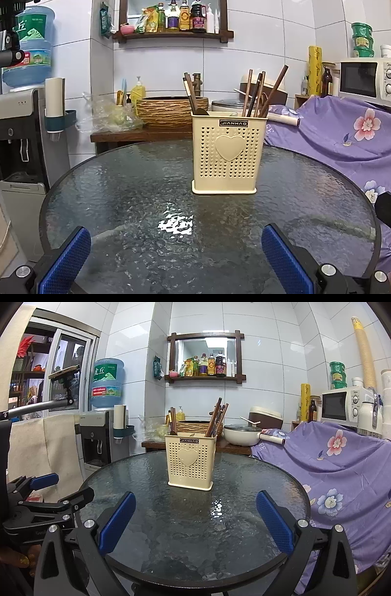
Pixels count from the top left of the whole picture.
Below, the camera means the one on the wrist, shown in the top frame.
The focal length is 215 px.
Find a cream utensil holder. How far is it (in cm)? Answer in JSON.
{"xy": [225, 153], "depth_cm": 38.7}
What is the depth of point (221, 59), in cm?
126.0
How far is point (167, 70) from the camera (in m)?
1.287
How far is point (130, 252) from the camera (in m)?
0.270
